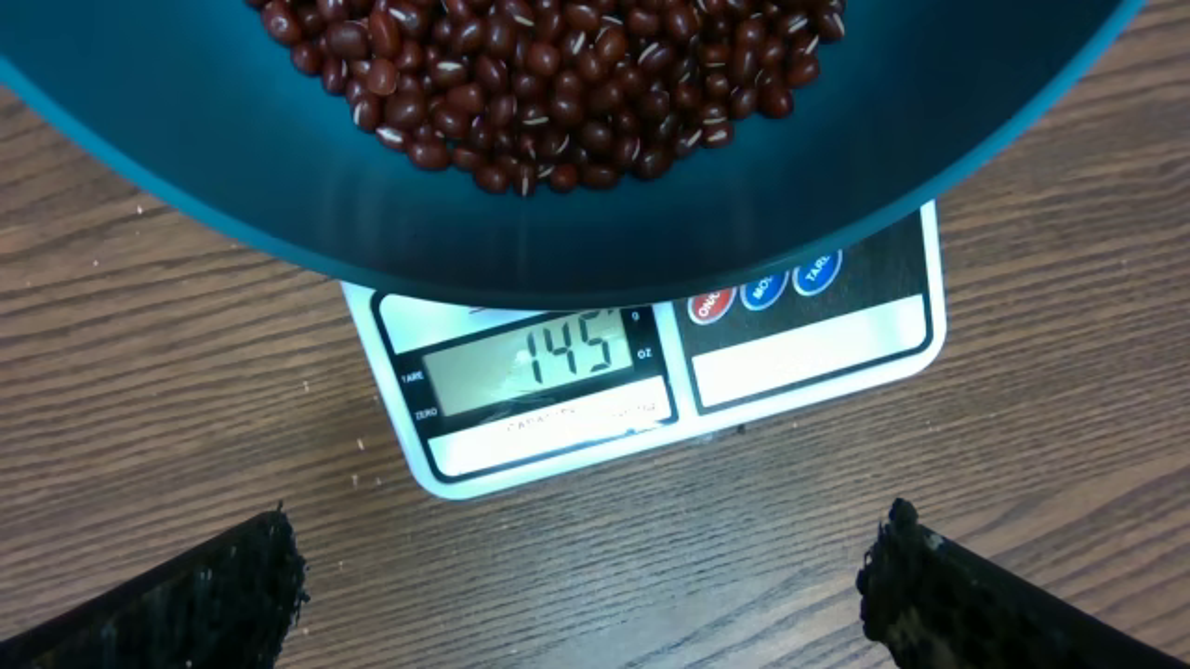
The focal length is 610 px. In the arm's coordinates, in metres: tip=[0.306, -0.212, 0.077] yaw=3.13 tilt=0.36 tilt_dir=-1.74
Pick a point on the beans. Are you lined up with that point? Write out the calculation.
Beans: at (556, 75)
Spot straight below the gripper: (578, 434)
Offset right in the picture ≈ -0.006 m
Offset up in the picture ≈ 0.083 m
Picture right, in the arm's axes = (cos(yaw), sin(yaw)) = (cos(3.13), sin(3.13)) = (-1.000, 0.012)
Picture up, in the arm's axes = (-sin(yaw), cos(yaw)) = (-0.012, -1.000)
Move = offset right · picture right + offset up · picture up = -0.006 · (-1.000, 0.012) + 0.083 · (-0.012, -1.000) = (0.005, -0.083) m
New position = tip + move = (0.306, -0.212) + (0.005, -0.083) = (0.311, -0.295) m
Distance to move = √(0.005² + (-0.083)²) = 0.083 m
Lined up (within 0.02 m)? 0.083 ≥ 0.02, so no
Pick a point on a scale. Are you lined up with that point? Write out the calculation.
Scale: at (649, 372)
Spot straight below the gripper: (578, 434)
Offset right in the picture ≈ 0.019 m
Offset up in the picture ≈ 0.017 m
Picture right, in the arm's axes = (cos(yaw), sin(yaw)) = (cos(3.13), sin(3.13)) = (-1.000, 0.012)
Picture up, in the arm's axes = (-sin(yaw), cos(yaw)) = (-0.012, -1.000)
Move = offset right · picture right + offset up · picture up = 0.019 · (-1.000, 0.012) + 0.017 · (-0.012, -1.000) = (-0.019, -0.017) m
New position = tip + move = (0.306, -0.212) + (-0.019, -0.017) = (0.287, -0.229) m
Distance to move = √((-0.019)² + (-0.017)²) = 0.025 m
Lined up (within 0.02 m)? 0.025 ≥ 0.02, so no
